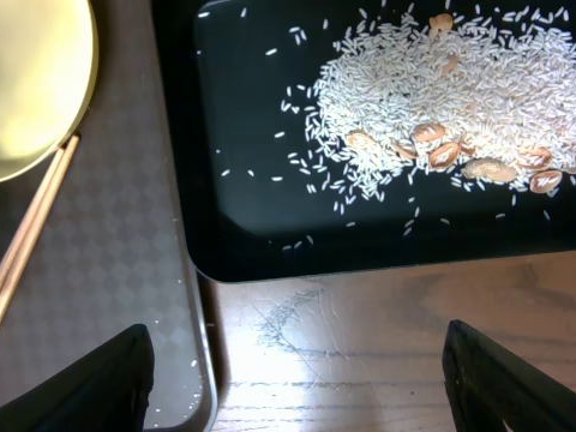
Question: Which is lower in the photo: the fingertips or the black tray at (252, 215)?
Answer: The fingertips

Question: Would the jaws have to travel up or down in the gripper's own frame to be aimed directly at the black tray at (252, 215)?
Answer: Down

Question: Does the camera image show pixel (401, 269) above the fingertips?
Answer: Yes

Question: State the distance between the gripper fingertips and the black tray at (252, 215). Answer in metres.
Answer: Approx. 0.172 meters

